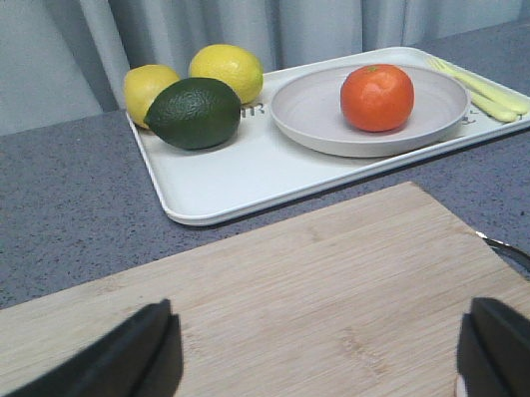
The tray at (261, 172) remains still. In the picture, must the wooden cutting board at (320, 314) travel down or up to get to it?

Up

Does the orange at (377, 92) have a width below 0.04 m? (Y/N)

N

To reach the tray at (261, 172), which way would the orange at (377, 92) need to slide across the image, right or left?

Left

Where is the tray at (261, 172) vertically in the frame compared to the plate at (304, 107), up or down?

Down

